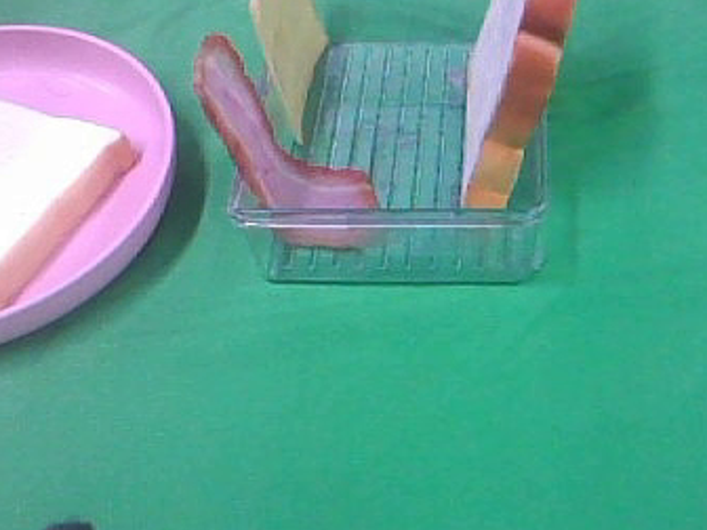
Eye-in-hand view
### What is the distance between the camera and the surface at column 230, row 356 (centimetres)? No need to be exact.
45

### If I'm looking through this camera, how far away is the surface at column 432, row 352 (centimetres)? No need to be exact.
44

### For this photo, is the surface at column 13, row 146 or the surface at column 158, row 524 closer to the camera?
surface at column 158, row 524

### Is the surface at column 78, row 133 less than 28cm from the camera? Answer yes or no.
No.

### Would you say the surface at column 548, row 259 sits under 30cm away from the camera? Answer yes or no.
No.

